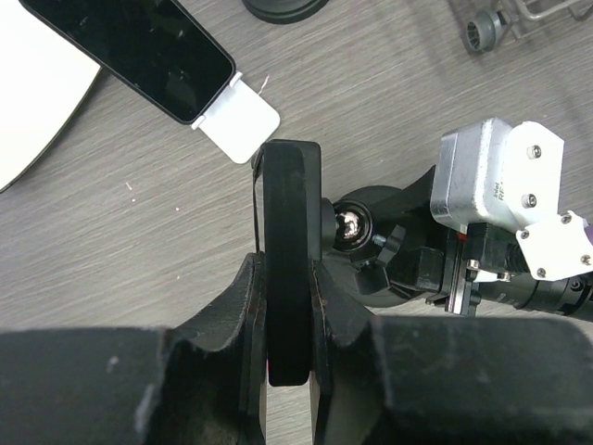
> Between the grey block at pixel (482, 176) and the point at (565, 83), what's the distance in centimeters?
27.4 centimetres
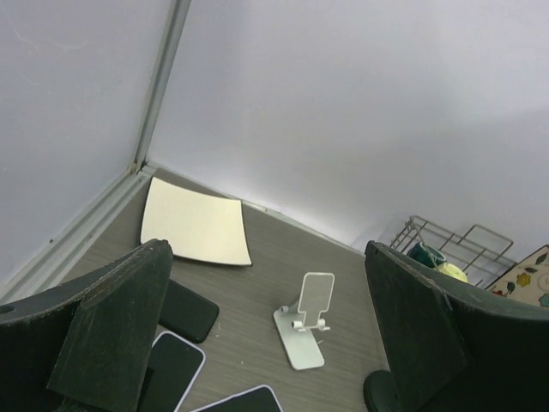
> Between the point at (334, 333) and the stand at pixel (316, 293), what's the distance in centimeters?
13.3 centimetres
